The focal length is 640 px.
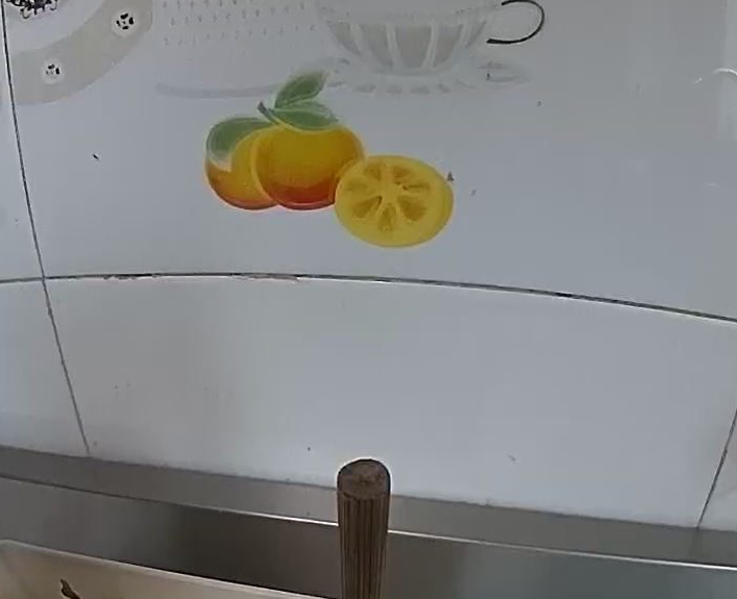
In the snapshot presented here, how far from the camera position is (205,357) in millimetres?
294

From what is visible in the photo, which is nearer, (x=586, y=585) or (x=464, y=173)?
(x=464, y=173)

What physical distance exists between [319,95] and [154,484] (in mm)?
209

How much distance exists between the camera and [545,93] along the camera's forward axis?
0.222m

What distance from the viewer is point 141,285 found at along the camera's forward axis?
0.937 feet

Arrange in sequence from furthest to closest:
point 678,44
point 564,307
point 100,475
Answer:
point 100,475
point 564,307
point 678,44

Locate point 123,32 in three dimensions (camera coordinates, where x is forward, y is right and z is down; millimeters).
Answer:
(242, -99, -118)

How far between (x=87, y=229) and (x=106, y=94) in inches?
2.58

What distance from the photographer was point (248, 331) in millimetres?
284

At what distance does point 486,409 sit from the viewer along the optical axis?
27.4 cm

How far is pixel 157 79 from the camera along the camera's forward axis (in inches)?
9.74

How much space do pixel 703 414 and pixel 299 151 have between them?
201 mm

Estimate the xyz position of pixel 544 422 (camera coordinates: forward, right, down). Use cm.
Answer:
(27.0, 7.7, 5.1)

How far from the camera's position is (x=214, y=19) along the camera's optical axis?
0.234 meters

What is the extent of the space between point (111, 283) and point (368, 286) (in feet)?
0.403

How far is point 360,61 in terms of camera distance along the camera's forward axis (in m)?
0.231

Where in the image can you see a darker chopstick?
(361, 548)

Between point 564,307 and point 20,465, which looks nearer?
point 564,307
